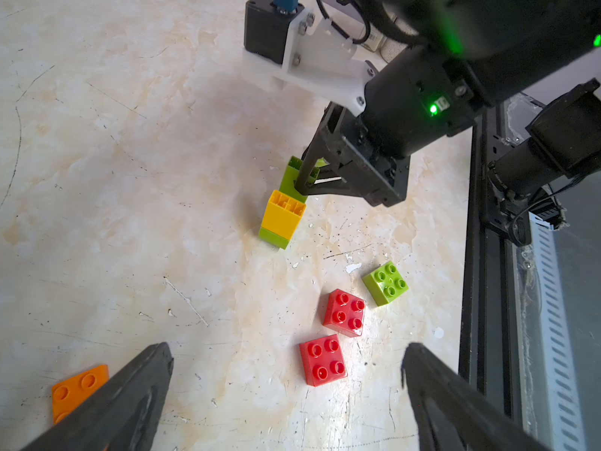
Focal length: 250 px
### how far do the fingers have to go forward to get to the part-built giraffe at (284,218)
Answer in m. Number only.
0.139

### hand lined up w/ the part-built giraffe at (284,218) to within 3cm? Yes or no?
Yes

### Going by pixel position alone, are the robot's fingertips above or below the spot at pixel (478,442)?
Above

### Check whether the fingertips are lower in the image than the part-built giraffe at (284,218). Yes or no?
Yes

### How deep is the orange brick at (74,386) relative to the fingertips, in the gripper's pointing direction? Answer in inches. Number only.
1.8

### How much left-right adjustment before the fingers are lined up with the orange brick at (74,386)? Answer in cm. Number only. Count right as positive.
-14.7

